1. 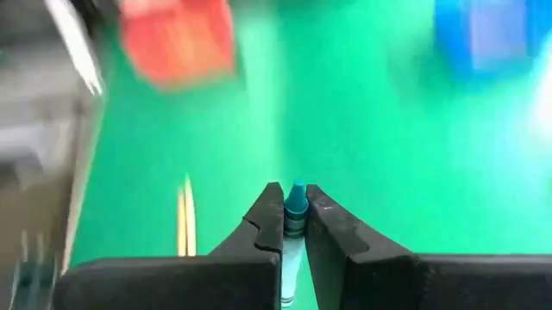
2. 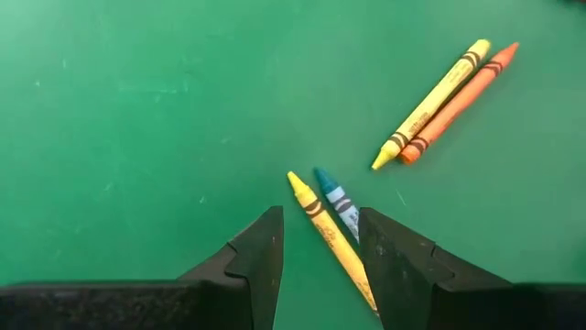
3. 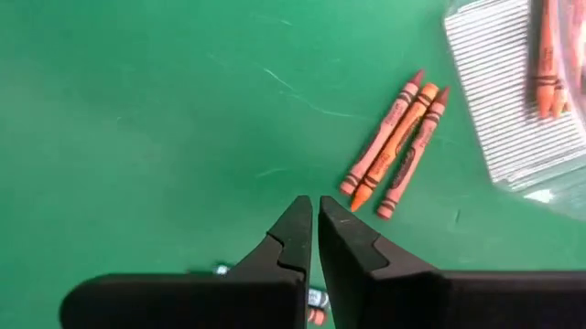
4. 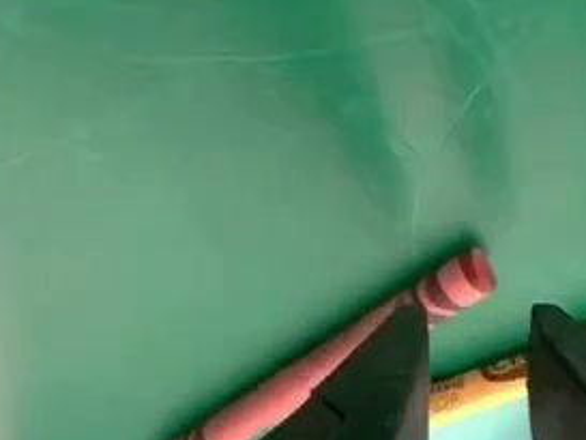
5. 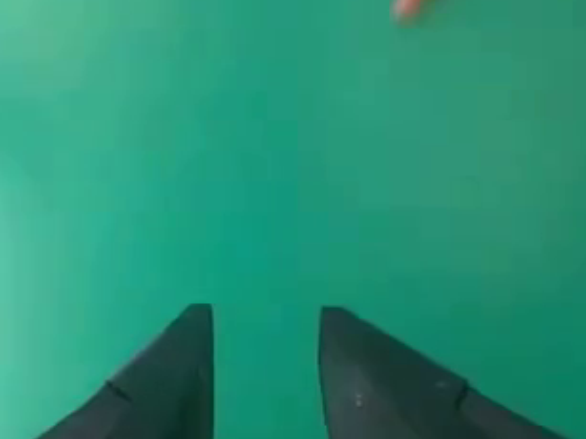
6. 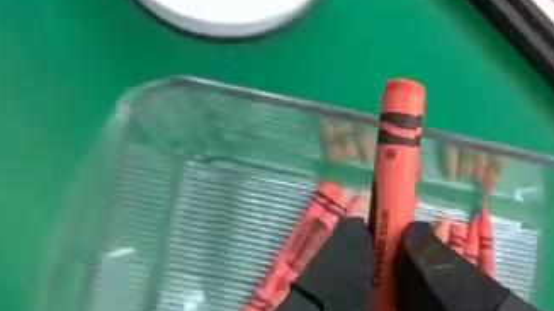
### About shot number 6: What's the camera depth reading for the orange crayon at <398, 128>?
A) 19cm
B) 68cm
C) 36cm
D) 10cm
D

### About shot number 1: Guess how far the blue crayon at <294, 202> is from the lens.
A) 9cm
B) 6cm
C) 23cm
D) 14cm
A

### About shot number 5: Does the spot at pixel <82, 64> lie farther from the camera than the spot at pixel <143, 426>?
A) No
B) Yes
B

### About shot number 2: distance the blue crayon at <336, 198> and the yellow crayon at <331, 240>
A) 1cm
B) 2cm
B

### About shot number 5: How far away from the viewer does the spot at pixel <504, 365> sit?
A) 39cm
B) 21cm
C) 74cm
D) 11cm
B

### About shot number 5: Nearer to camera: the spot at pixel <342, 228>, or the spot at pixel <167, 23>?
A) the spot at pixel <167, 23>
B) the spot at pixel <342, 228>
B

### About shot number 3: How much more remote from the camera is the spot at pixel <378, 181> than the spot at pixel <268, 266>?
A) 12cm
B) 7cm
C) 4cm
A

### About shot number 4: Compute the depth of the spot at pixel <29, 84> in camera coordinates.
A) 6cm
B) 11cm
B

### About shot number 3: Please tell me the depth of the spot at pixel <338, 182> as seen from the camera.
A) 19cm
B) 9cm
A

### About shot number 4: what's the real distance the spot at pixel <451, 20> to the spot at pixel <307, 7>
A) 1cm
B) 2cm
B

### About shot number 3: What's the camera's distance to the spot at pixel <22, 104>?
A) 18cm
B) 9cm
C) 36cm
A

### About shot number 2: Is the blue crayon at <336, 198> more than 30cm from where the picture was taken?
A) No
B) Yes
A

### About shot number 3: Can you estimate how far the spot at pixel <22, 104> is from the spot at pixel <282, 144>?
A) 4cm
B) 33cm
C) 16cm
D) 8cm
C

